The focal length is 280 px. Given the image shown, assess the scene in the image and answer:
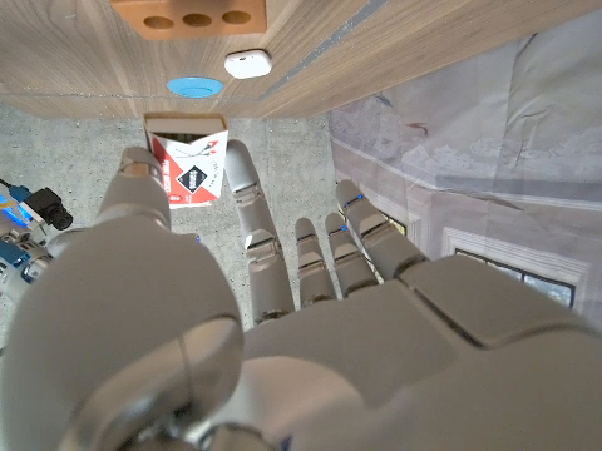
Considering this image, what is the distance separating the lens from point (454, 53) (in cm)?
44.3

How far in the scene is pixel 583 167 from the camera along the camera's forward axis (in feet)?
1.200

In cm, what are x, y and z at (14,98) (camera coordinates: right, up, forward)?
(-51.7, 21.1, 46.3)

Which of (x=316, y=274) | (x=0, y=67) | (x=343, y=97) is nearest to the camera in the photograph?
(x=316, y=274)

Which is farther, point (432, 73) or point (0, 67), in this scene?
point (432, 73)

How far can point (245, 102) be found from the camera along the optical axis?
62.4 centimetres

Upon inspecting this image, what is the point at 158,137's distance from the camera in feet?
0.361

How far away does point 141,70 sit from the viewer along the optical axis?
0.389 metres

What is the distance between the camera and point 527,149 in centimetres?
41.5

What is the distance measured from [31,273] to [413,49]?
19.99 inches

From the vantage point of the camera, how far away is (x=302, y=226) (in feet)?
0.609

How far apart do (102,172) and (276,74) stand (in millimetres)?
554

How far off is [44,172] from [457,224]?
0.932 meters

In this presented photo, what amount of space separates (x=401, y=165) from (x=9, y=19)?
2.000ft

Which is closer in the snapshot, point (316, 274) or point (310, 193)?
point (316, 274)

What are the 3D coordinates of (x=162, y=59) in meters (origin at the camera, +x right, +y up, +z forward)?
(-0.186, 0.203, 0.361)

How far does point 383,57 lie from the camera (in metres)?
0.432

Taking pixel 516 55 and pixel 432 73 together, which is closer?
pixel 516 55

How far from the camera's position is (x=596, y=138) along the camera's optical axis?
35.6 cm

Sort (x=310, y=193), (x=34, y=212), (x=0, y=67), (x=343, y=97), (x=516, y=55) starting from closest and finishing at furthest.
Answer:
(x=34, y=212) < (x=0, y=67) < (x=516, y=55) < (x=343, y=97) < (x=310, y=193)

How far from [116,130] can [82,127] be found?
7.6 centimetres

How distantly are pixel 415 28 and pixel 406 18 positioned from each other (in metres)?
0.031

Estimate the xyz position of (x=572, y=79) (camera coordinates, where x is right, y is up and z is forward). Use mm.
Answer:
(322, 160, 371)
